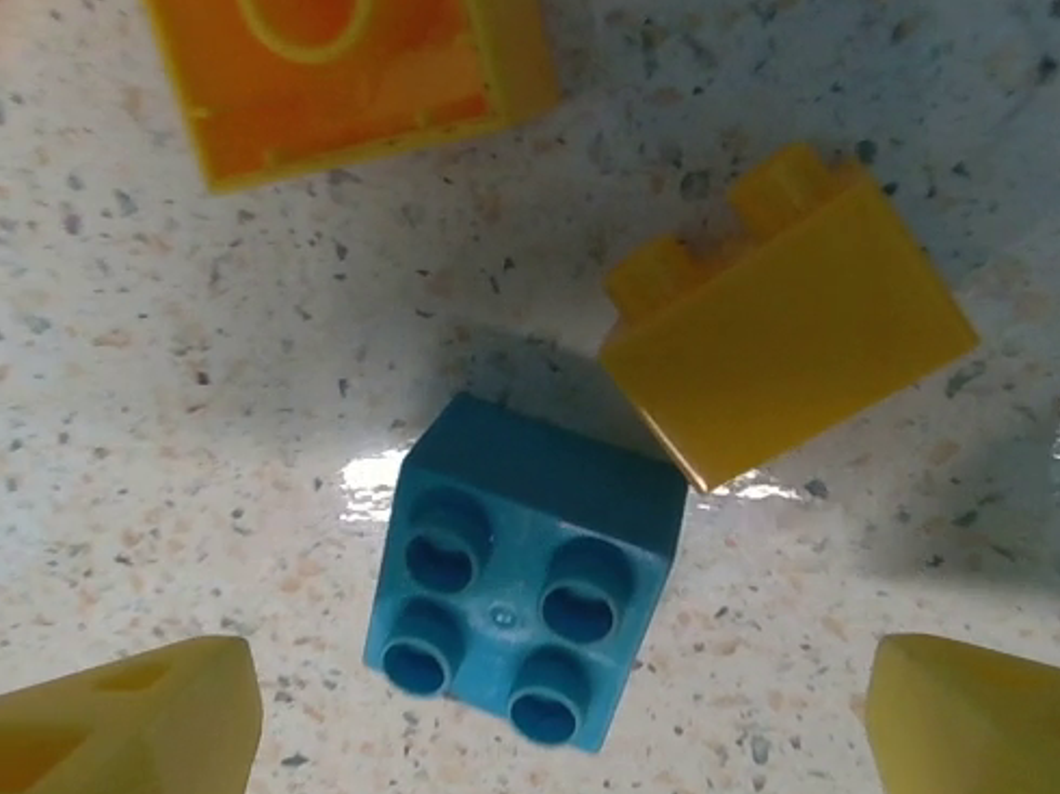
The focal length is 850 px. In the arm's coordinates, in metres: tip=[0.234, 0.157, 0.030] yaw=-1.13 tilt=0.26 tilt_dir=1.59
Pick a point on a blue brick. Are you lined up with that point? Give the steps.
Blue brick: at (526, 572)
Where the gripper would land: (566, 662)
Error right in the picture ~ -0.005 m
Error up in the picture ~ 0.010 m
Picture right, in the arm's axes = (cos(yaw), sin(yaw)) = (cos(-1.13), sin(-1.13)) = (0.427, -0.904)
Picture up, in the arm's axes = (-sin(yaw), cos(yaw)) = (0.904, 0.427)
Move = error right * picture right + error up * picture up = -0.005 * (0.427, -0.904) + 0.010 * (0.904, 0.427) = (0.007, 0.009) m
Goal = tip + move = (0.234, 0.157) + (0.007, 0.009) = (0.241, 0.166) m
Distance to move = sqrt(0.007**2 + 0.009**2) = 0.011 m
Lined up (within 0.02 m)? 0.011 < 0.02, so yes
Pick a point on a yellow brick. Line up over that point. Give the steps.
Yellow brick: at (788, 338)
Where the gripper would land: (566, 662)
Error right in the picture ~ 0.021 m
Error up in the picture ~ 0.039 m
Picture right, in the arm's axes = (cos(yaw), sin(yaw)) = (cos(-1.13), sin(-1.13)) = (0.427, -0.904)
Picture up, in the arm's axes = (-sin(yaw), cos(yaw)) = (0.904, 0.427)
Move = error right * picture right + error up * picture up = 0.021 * (0.427, -0.904) + 0.039 * (0.904, 0.427) = (0.044, -0.002) m
Goal = tip + move = (0.234, 0.157) + (0.044, -0.002) = (0.278, 0.155) m
Distance to move = sqrt(0.044**2 + (-0.002)**2) = 0.044 m
Lined up to begin with (within 0.02 m)? 0.044 >= 0.02, so no
